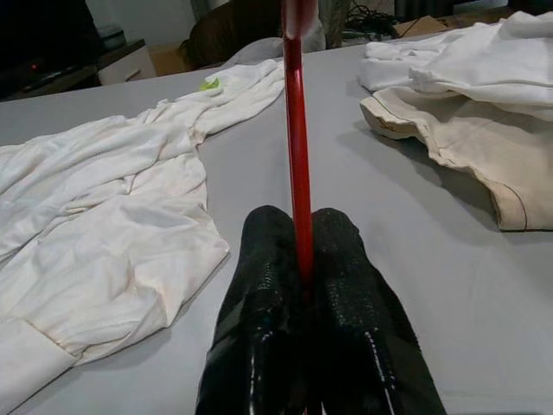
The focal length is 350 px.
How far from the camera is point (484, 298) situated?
0.19m

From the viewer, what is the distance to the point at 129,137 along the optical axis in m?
0.36

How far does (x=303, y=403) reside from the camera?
0.06 metres

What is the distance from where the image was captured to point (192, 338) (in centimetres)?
19.7

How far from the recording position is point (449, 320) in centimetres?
18.3

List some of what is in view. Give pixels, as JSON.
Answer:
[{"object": "red hanger", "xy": [295, 130]}]

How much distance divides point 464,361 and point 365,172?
0.588 ft

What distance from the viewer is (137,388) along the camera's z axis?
0.581 ft

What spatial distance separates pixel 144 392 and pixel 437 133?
0.975 feet

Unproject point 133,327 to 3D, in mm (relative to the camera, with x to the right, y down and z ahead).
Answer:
(-81, 70, 196)

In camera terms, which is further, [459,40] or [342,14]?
[342,14]

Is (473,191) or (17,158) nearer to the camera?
(473,191)

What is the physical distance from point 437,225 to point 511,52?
6.36 inches

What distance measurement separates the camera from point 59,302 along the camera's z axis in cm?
20.8

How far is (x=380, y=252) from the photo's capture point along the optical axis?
22.9 cm

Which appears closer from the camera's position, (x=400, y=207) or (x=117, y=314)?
(x=117, y=314)

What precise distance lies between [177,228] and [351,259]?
0.696ft

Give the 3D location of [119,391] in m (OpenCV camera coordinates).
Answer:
(-0.080, 0.096, 0.177)
